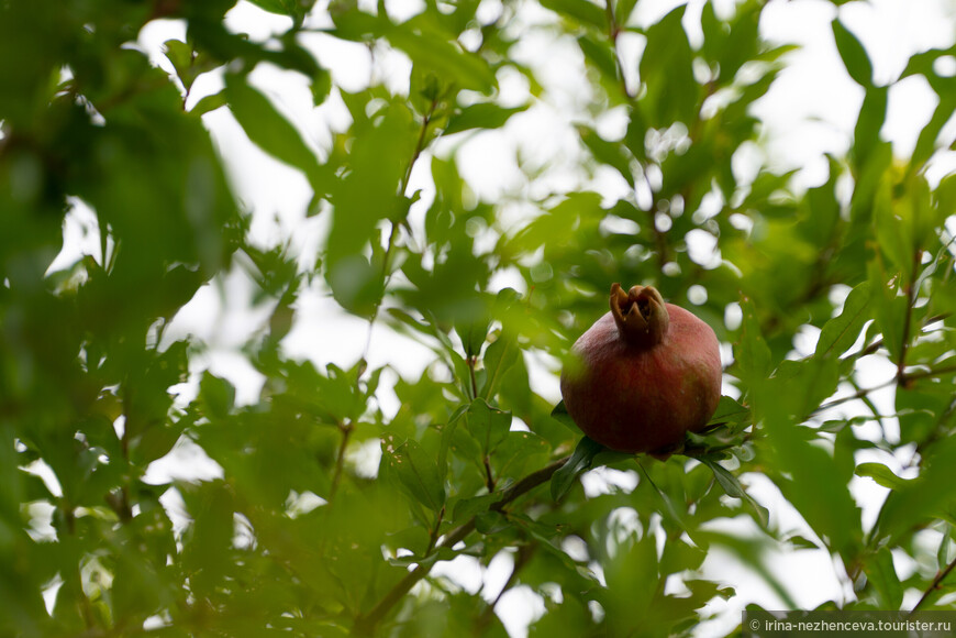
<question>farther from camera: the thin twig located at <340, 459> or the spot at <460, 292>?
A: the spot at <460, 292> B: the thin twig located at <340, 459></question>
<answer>B</answer>
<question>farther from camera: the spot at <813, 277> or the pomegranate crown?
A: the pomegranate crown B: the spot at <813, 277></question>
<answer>B</answer>
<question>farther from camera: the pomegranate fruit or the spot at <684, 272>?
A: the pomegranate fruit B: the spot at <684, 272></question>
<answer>B</answer>
